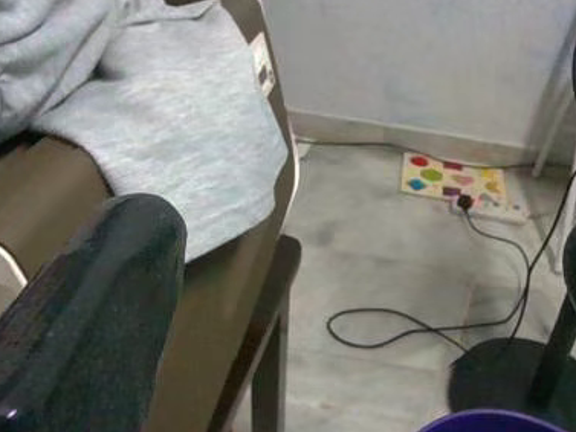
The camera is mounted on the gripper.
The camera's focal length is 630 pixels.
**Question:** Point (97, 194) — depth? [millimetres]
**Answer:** About 302mm from the camera.

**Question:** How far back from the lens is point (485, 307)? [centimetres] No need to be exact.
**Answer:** Depth: 128cm.

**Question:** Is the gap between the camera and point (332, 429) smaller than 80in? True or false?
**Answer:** true

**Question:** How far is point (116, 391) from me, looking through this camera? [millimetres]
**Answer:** The camera is 77mm from point (116, 391).

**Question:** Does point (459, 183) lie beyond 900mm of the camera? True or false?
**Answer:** true

